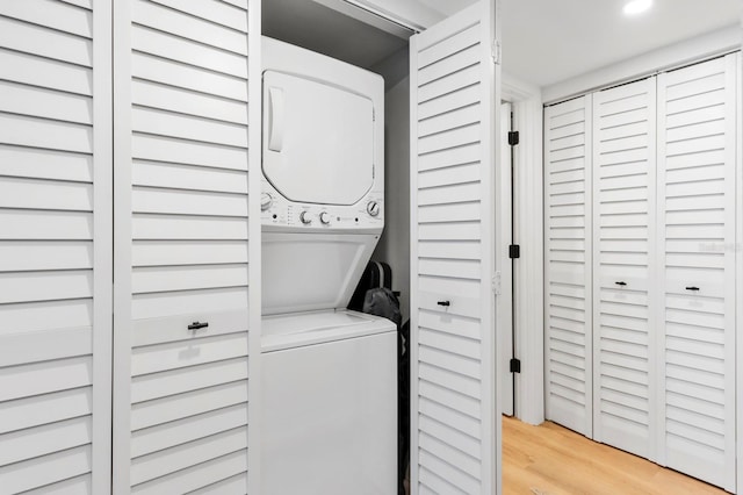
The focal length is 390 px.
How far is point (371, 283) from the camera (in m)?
2.180
